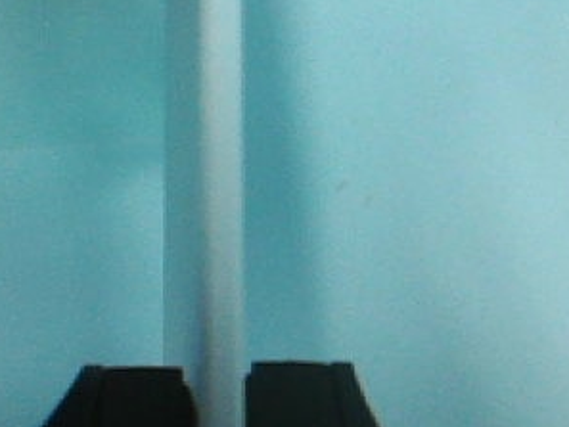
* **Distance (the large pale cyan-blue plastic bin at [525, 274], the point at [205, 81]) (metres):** 0.108
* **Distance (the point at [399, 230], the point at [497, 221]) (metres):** 0.023
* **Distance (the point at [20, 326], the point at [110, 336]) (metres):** 0.042
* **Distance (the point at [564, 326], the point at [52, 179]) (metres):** 0.310
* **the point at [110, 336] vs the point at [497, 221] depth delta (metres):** 0.215
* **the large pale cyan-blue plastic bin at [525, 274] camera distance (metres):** 0.221
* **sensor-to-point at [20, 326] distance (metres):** 0.431
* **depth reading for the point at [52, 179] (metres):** 0.470
